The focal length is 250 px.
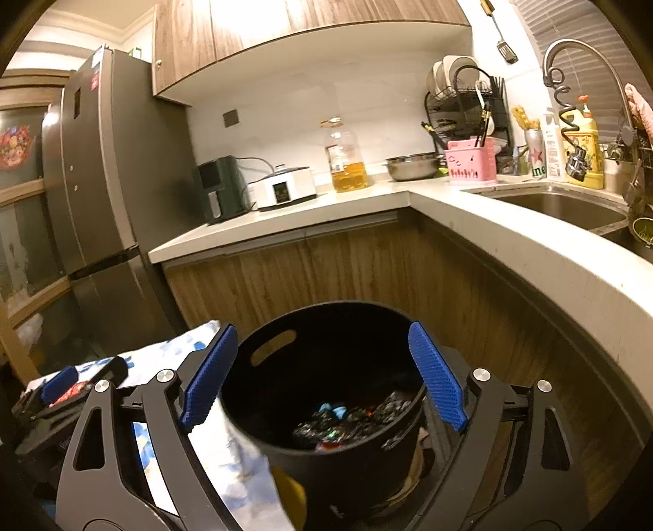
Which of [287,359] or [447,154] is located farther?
[447,154]

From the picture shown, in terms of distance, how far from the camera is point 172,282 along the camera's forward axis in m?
0.866

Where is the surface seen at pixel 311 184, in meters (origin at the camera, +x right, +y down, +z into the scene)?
(-0.052, -0.315, 1.009)

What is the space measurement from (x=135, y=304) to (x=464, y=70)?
1618 millimetres

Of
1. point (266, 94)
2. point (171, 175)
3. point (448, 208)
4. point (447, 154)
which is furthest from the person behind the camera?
point (266, 94)

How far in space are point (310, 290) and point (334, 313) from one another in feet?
1.622

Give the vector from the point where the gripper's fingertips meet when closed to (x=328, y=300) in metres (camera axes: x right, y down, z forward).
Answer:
(0.015, 0.101, 0.710)

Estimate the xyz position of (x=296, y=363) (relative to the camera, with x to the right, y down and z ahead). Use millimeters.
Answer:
(-41, 154, 347)

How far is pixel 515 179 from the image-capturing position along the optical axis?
0.607 m

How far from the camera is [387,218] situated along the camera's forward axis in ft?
2.407

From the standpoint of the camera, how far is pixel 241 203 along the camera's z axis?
3.692 feet

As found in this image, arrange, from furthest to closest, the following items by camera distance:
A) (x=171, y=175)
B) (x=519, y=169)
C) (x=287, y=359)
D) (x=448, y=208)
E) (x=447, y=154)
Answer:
(x=171, y=175), (x=519, y=169), (x=447, y=154), (x=448, y=208), (x=287, y=359)

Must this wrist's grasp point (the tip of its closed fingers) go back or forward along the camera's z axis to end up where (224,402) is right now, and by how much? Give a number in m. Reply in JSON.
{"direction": "forward", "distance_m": 0.073}

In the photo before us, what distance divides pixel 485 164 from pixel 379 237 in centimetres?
39.5

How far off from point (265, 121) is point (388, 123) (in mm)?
640

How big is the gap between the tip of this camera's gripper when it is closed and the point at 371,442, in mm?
102

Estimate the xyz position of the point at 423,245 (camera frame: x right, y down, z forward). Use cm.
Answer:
(30.3, -4.3, 70.8)

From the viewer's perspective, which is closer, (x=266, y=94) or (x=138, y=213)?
(x=138, y=213)

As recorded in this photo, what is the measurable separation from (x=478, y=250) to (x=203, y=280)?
866mm

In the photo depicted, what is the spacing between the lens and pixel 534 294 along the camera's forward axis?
0.213 meters

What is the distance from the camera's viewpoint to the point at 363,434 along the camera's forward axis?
0.870 feet

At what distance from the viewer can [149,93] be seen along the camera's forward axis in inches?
30.16

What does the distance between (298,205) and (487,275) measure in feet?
2.294

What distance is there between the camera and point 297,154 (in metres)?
1.186

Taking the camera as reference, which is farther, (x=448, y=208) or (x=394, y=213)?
(x=394, y=213)

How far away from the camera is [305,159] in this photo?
1.192 metres

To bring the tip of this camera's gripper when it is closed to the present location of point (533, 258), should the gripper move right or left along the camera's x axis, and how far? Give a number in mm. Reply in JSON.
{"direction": "right", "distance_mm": 204}
